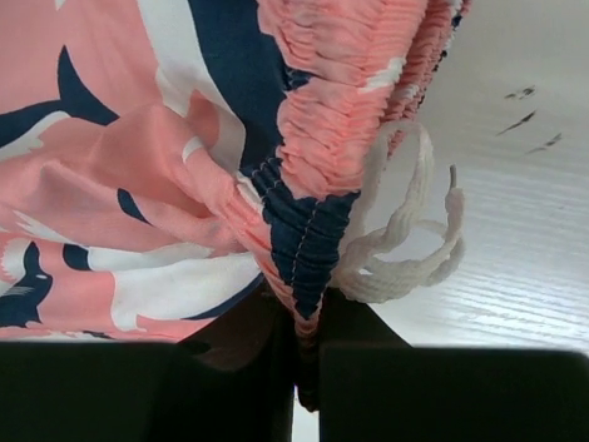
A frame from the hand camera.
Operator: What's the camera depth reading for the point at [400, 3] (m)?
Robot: 0.083
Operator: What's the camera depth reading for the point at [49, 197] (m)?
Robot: 0.174
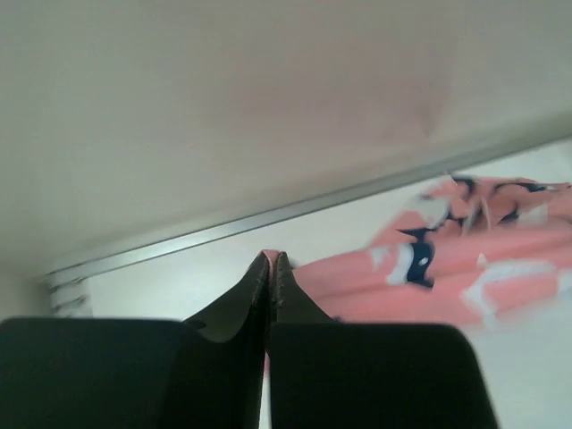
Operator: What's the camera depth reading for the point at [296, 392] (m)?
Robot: 0.029
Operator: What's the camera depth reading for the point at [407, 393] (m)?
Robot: 0.029
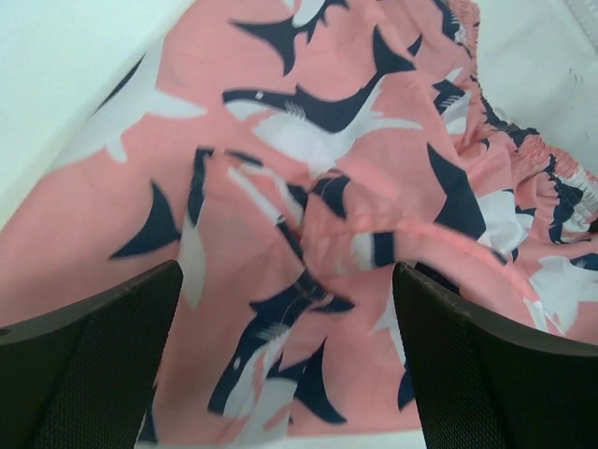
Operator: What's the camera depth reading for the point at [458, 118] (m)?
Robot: 0.271
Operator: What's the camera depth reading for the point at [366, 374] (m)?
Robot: 0.214
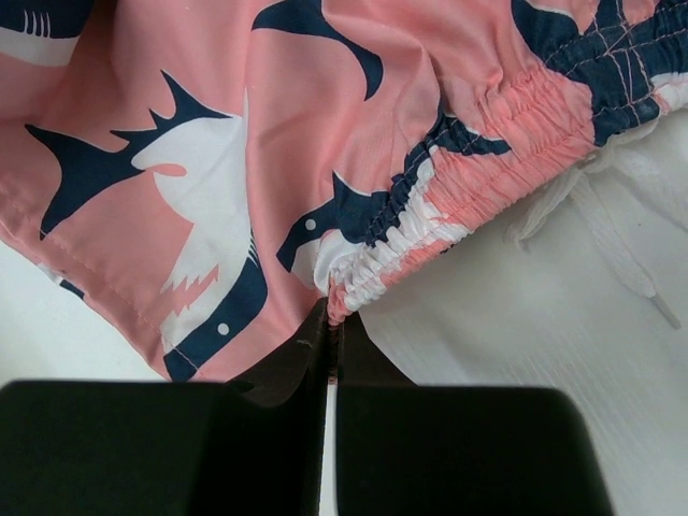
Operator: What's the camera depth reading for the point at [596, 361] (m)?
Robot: 0.151
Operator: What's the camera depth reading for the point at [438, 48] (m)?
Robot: 0.114
